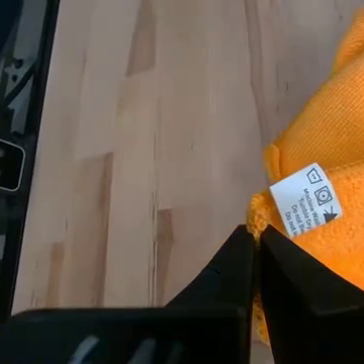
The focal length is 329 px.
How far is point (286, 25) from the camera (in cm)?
24.1
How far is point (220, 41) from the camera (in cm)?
26.2
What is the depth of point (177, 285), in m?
0.216
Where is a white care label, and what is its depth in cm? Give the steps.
Position in the image: (307, 200)
Endpoints: (279, 213), (332, 186)
Span in the image = √((332 - 279)² + (213 - 186)²) = 59 px
True span ≈ 2.1 cm
Distance from the camera = focal length × true span / span in the image = 329 × 2.1 / 59 = 11.7 cm
